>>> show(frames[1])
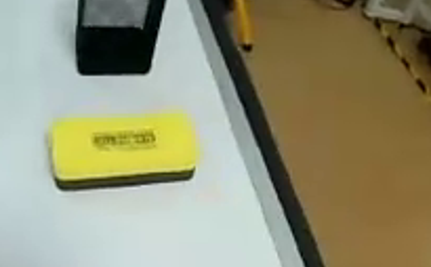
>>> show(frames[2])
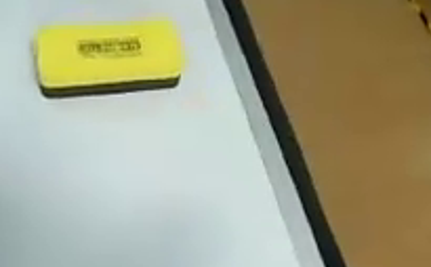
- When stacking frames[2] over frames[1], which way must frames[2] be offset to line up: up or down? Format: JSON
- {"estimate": "down"}
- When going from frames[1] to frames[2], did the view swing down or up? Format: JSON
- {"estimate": "down"}
